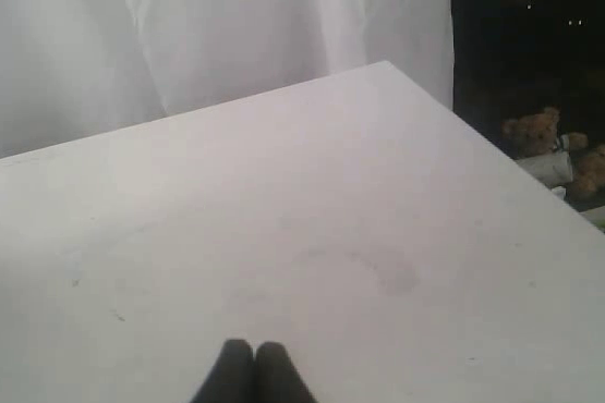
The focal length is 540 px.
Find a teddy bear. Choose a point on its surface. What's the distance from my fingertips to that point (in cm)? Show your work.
Where the fingertips would meet: pixel (252, 380), depth ≈ 12.0 cm
Teddy bear: pixel (533, 136), depth ≈ 145.0 cm
Ahead = object depth − fingertip depth = 145.0 − 12.0 = 133.0 cm
Right of the fingertips ≈ 74.5 cm
Down from the fingertips ≈ -30.4 cm
Distance = √(ahead² + right² + down²) = √(133.0² + 74.5² + (-30.4)²) = 155.4 cm
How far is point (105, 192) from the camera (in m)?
0.561
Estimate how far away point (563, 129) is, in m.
1.534
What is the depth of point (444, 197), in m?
0.435
